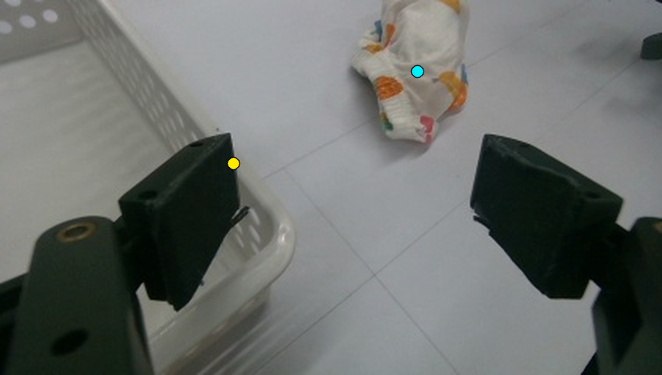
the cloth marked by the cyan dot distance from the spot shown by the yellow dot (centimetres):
17
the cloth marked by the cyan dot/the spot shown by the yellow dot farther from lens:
cloth marked by the cyan dot
